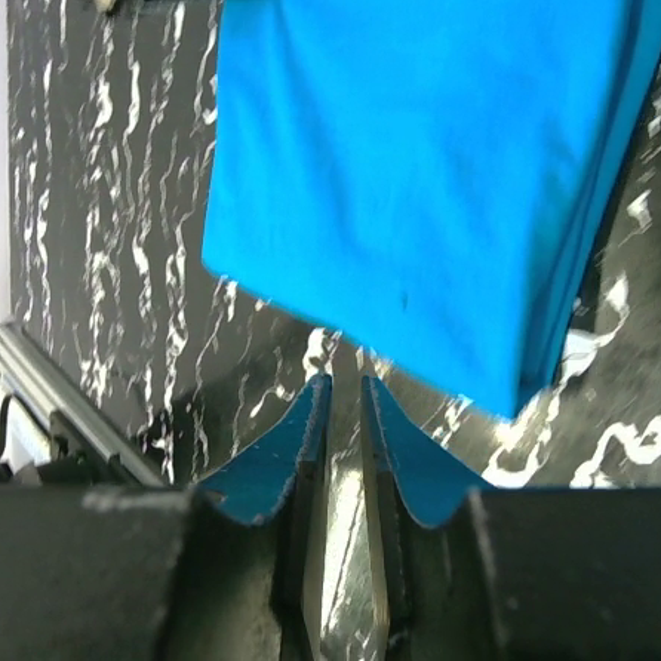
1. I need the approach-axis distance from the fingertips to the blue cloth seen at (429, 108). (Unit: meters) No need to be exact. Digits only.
0.14
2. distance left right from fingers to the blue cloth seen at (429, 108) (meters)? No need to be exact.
0.03 to the right
